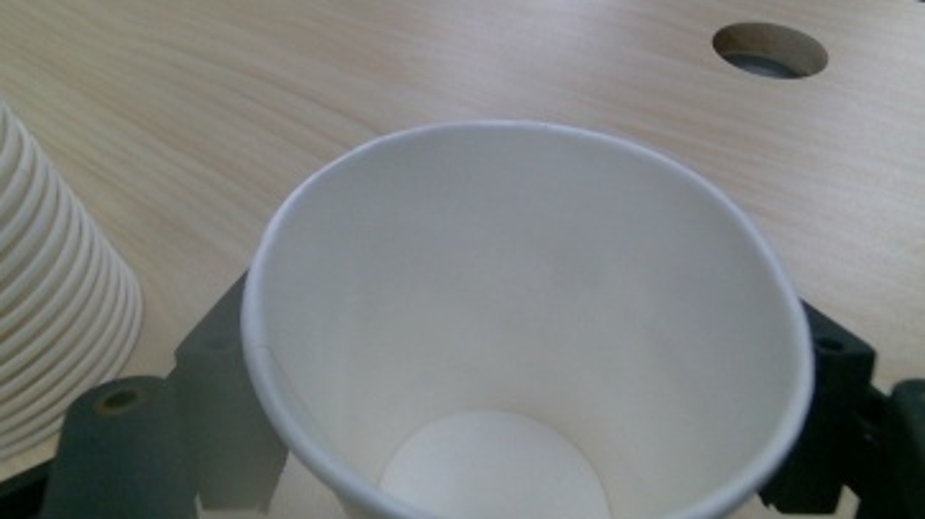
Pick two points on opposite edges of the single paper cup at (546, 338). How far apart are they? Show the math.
True span: about 6.7 cm
Endpoints: (244, 338), (808, 338)
Span in pixels = 808 - 244 = 564 px
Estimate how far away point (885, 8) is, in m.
0.278
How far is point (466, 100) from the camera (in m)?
0.237
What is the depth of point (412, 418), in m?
0.118
